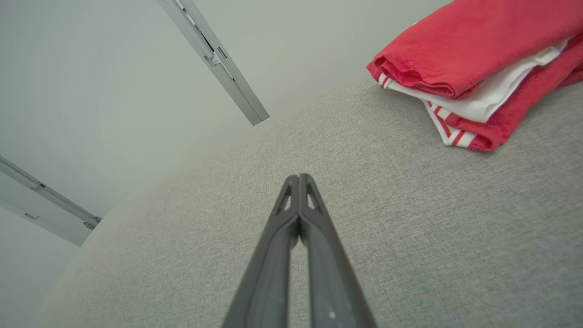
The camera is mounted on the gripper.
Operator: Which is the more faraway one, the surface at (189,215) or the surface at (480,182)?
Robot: the surface at (189,215)
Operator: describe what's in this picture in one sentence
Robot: A grey gripper points over a plain grey textured surface, with folded red and white fabric at the upper right and pale walls with metal posts behind.
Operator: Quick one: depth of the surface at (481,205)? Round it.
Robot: 6 in
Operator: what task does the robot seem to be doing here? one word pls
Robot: Folding
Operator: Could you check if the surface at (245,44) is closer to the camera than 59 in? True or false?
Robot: true
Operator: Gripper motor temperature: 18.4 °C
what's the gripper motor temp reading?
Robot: 18.4 °C
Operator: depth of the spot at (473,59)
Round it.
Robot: 7 in
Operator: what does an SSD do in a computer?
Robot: It stores files and programs on flash memory, even when the power is off.
